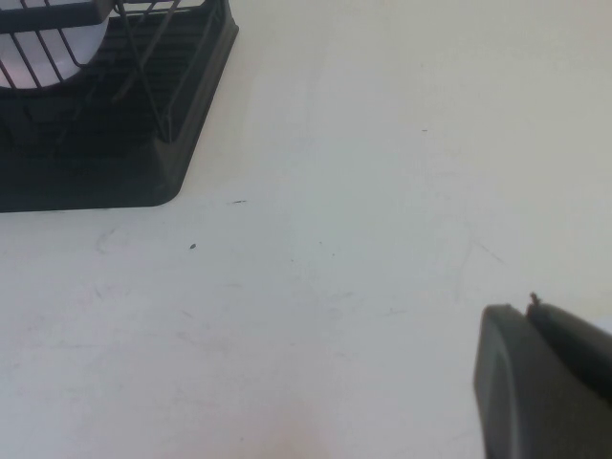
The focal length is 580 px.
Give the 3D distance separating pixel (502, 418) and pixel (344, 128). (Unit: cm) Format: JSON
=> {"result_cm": 35.4}
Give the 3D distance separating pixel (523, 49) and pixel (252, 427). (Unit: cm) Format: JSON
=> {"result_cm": 40.6}
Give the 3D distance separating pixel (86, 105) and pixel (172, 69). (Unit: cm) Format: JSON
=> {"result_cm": 7.4}
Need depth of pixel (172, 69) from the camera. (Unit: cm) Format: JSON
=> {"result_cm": 45.4}
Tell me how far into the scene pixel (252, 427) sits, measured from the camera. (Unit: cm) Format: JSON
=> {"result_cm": 25.4}
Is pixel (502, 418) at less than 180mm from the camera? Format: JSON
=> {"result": true}
